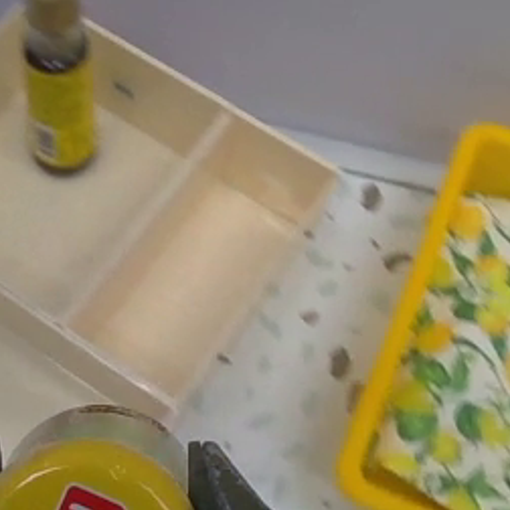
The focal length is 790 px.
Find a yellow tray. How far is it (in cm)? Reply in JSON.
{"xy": [500, 162], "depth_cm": 47.9}
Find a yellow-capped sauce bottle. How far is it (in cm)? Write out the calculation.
Position in the image: (59, 132)
Edge pixels: (26, 67), (90, 64)
Span in the image = sqrt((90 - 26)^2 + (67 - 64)^2) = 64 px
Real span ≈ 3.5 cm
Distance = focal length * real span / span in the image = 790 * 3.5 / 64 = 43.2 cm
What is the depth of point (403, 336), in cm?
42.6
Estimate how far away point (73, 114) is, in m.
0.461
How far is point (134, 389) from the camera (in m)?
0.411
